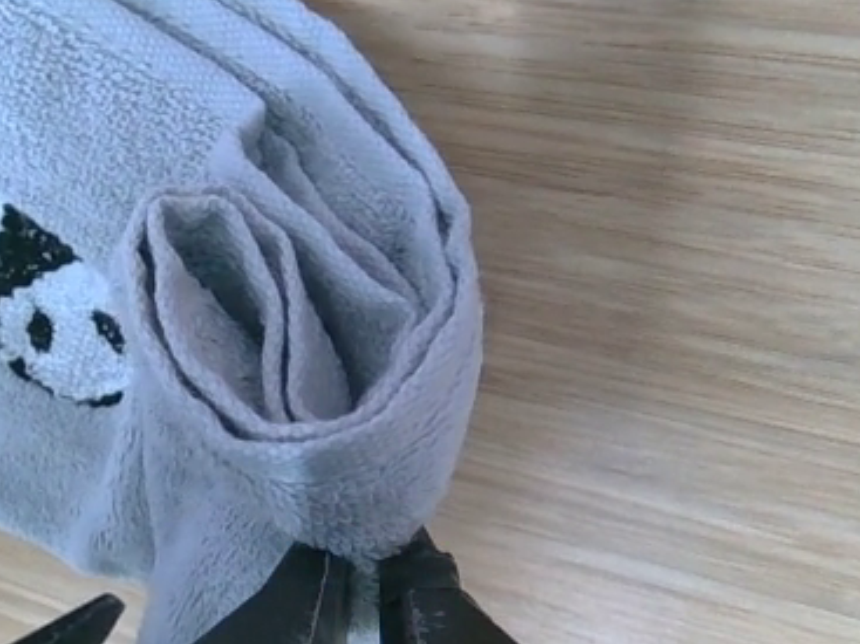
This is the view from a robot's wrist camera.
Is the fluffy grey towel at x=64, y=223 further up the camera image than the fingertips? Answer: Yes.
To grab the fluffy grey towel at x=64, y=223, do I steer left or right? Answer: Easy: left.
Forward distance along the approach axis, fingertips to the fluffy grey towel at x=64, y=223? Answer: That'd be 55 millimetres.
